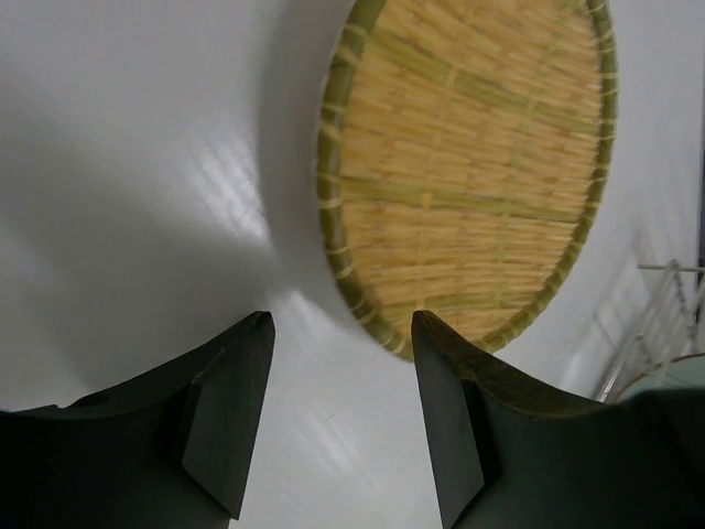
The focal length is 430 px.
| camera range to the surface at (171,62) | 4 inches |
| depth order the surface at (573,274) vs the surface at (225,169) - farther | the surface at (573,274) |
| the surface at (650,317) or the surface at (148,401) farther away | the surface at (650,317) |
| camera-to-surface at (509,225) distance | 8 inches |
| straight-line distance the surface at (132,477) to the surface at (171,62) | 4 inches |
